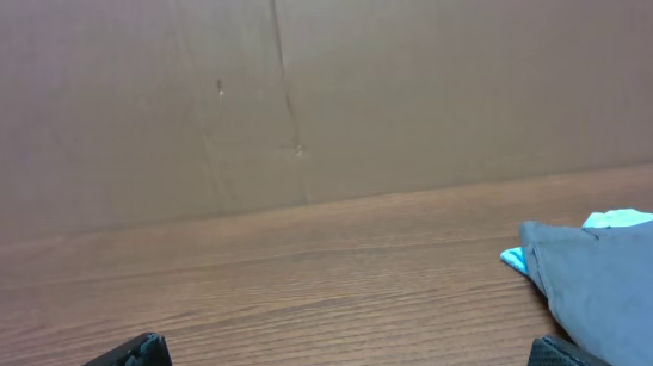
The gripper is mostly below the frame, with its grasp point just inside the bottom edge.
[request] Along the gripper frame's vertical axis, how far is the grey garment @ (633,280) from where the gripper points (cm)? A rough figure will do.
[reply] Down: 11 centimeters.
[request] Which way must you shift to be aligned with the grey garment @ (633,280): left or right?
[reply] Right.
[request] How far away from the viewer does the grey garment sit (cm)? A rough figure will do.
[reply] 31 centimeters.
